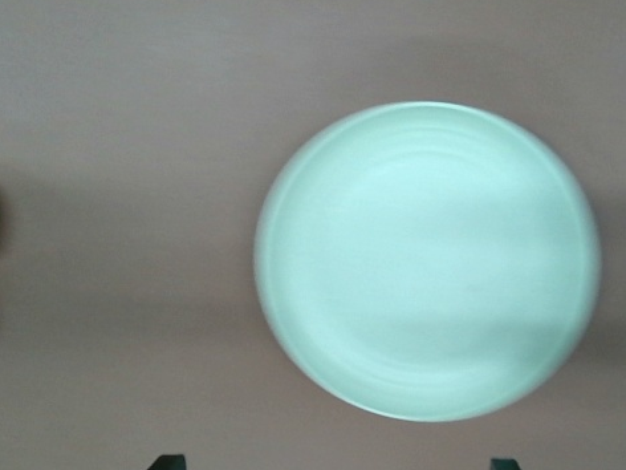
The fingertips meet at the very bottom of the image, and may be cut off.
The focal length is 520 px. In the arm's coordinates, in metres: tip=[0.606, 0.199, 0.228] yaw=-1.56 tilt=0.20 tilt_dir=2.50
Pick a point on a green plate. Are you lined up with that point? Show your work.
Green plate: at (427, 260)
Spot straight below the gripper: (396, 282)
Error right in the image: about 0.022 m
Error up in the image: about 0.016 m
Image right, in the arm's axes = (cos(yaw), sin(yaw)) = (cos(-1.56), sin(-1.56)) = (0.011, -1.000)
Image up, in the arm's axes = (-sin(yaw), cos(yaw)) = (1.000, 0.011)
Move = error right * image right + error up * image up = 0.022 * (0.011, -1.000) + 0.016 * (1.000, 0.011) = (0.016, -0.022) m
Target = tip + move = (0.606, 0.199) + (0.016, -0.022) = (0.622, 0.177) m
Distance to move = sqrt(0.016^2 + (-0.022)^2) = 0.027 m
Lined up (within 0.02 m)? 0.027 >= 0.02, so no
